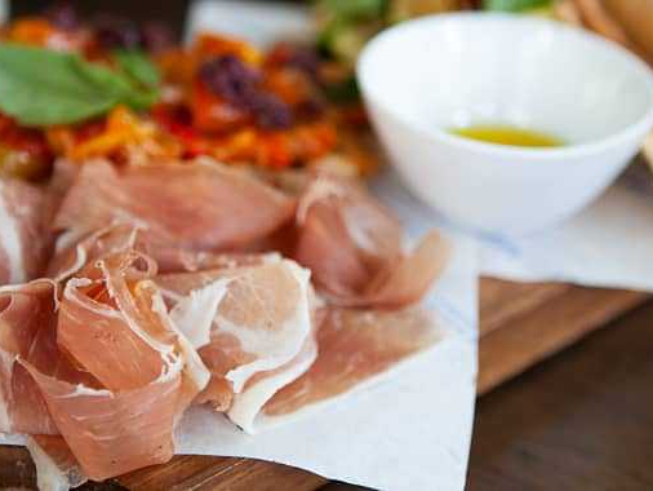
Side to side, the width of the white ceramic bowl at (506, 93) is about 9.1 centimetres.
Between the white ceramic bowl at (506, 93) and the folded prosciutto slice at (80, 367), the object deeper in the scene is the white ceramic bowl.
